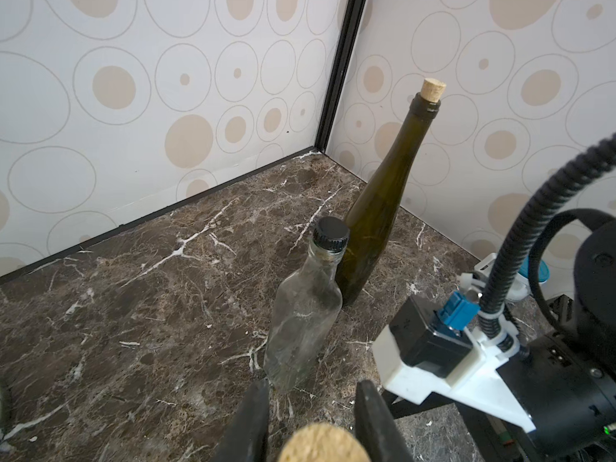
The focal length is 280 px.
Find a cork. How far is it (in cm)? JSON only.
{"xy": [321, 458], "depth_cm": 6.4}
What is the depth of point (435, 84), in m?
0.276
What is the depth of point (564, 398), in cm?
16.2
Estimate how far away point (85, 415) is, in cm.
32.5
